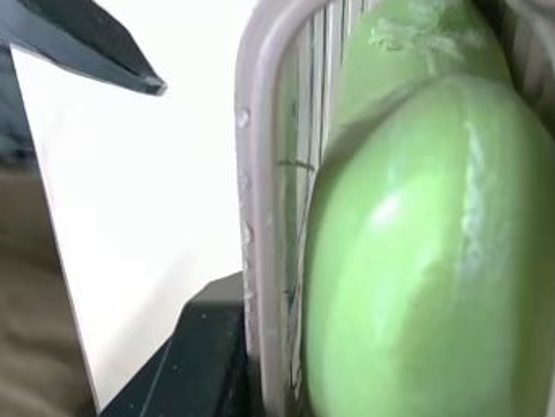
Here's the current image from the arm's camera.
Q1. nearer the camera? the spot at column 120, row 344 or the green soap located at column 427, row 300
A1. green soap located at column 427, row 300

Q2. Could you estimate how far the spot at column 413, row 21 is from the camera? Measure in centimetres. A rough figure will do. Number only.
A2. 7

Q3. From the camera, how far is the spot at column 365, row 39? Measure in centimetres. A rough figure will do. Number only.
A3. 7

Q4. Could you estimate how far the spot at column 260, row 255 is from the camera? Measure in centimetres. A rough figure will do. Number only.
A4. 6

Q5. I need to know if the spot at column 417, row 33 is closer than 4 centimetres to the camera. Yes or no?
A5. No.

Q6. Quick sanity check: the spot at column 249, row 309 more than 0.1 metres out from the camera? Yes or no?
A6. No.

